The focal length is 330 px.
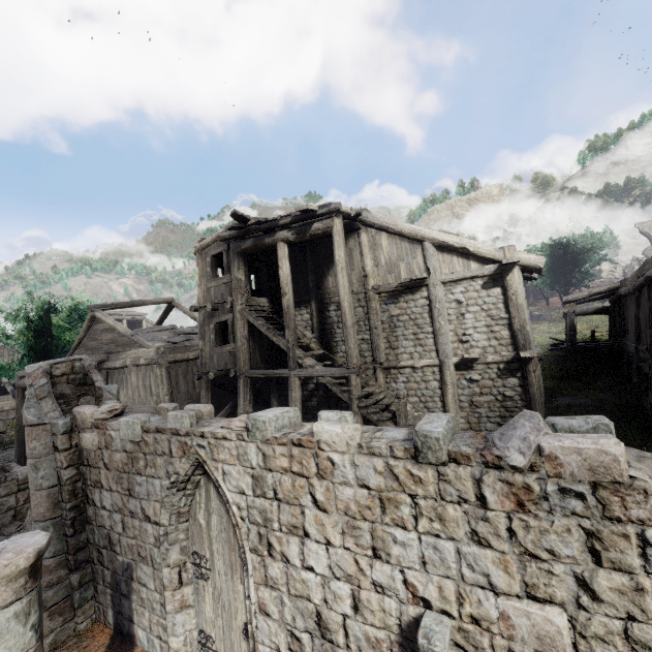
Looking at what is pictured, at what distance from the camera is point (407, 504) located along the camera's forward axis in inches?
152

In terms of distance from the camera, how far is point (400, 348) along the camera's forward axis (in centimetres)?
1230

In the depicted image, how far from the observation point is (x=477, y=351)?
36.3 feet

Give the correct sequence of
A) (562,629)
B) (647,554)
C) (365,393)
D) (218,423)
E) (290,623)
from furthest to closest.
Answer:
(365,393) → (218,423) → (290,623) → (562,629) → (647,554)

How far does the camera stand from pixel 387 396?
12234 mm

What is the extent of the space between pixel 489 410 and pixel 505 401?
1.96ft

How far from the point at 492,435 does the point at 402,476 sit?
113 centimetres

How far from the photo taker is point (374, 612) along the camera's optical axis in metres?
4.02

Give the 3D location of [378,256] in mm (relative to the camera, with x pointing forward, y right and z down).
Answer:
(12736, 2030, -2665)

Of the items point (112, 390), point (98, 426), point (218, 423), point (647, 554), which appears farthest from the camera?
point (112, 390)

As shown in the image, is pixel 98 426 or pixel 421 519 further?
pixel 98 426

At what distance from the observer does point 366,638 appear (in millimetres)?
4063

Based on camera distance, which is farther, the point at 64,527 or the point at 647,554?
the point at 64,527

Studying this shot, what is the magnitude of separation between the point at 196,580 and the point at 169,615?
70 cm

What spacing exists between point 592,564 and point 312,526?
3.02 meters

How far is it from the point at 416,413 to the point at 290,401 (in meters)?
4.57

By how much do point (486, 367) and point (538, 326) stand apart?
32380mm

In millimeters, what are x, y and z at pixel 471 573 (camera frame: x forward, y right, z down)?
(3493, 1542, 2625)

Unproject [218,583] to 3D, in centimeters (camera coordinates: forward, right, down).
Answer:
(564, -183, 439)

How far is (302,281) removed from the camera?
1425cm

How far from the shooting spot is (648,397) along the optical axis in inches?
453

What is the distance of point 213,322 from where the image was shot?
13.8 m

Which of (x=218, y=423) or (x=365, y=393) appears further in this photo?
(x=365, y=393)
